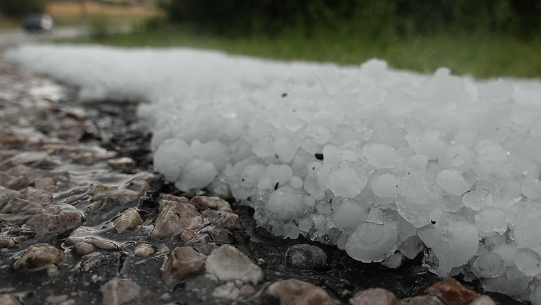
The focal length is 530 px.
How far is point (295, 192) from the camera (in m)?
0.146
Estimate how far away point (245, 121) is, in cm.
17.8
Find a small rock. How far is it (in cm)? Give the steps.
Position in the image: (55, 219)
Edges: (26, 223), (82, 214)
Apparent size = √((82 - 26)² + (223 - 214)²) = 57 px
Real size ≈ 1.5 cm
Distance from the camera = focal length × real size / apparent size = 530 × 1.5 / 57 = 13.9 cm
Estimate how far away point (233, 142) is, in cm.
17.4
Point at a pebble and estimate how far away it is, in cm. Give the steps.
Position in the image: (232, 265)
Edges: (207, 257), (262, 275)
Apparent size = √((262 - 207)² + (275 - 257)²) = 58 px
Real size ≈ 1.3 cm
Distance from the camera = focal length × real size / apparent size = 530 × 1.3 / 58 = 11.9 cm
